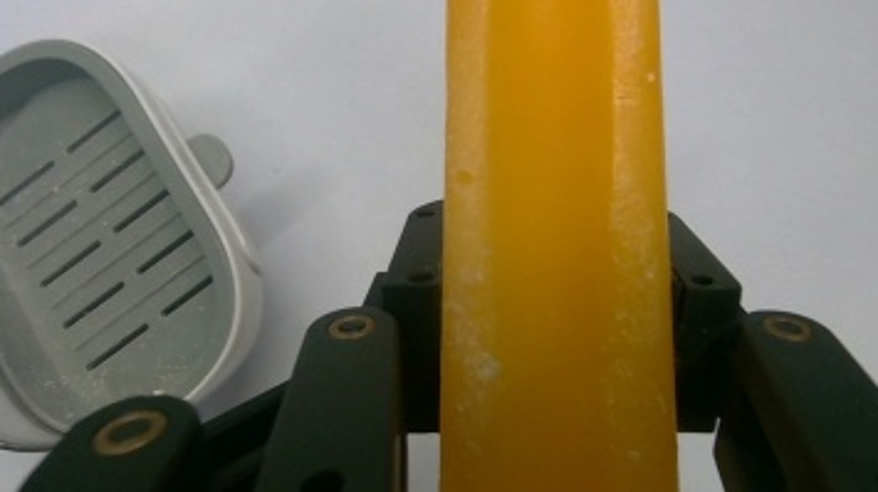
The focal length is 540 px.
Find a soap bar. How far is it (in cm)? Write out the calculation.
Pixel: (557, 409)
Endpoints: (443, 257), (666, 257)
Size in the image = 666 − 443 = 223 px
Real size ≈ 3.2 cm
Distance from the camera = focal length × real size ÷ size in the image = 540 × 3.2 ÷ 223 = 7.7 cm
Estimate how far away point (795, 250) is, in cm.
24.1
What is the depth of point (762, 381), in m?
0.068
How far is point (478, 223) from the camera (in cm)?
7.6
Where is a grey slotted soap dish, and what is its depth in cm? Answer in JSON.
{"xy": [119, 278], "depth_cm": 17.4}
